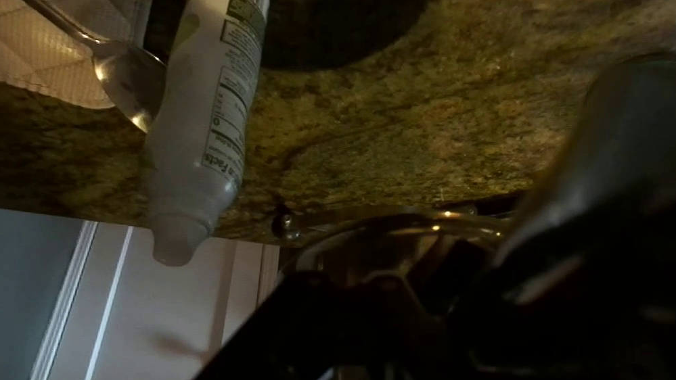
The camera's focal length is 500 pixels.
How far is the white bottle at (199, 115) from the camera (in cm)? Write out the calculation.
Physical span ≈ 4.4 cm
Edge pixels: (160, 109), (245, 122)
Span in the image = √((245 − 160)² + (122 − 109)²) = 86 px
Depth = focal length × physical span / span in the image = 500 × 4.4 / 86 = 25.6 cm
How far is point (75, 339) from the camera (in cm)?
161.5
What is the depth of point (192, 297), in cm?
183.9
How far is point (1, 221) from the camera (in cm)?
120.1
